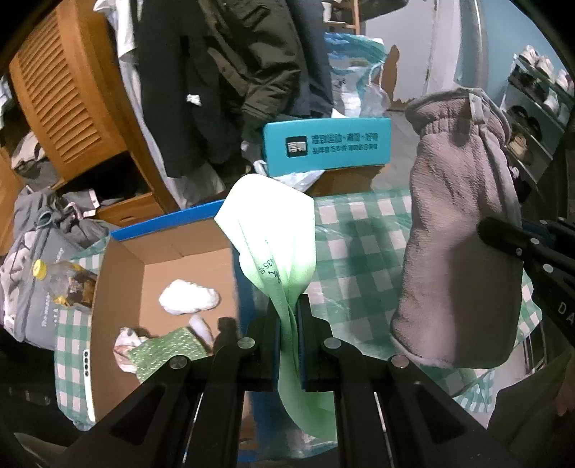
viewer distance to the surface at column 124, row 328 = 24.4 cm.
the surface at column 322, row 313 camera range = 30.0 cm.
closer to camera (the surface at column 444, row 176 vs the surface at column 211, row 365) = The surface at column 211, row 365.
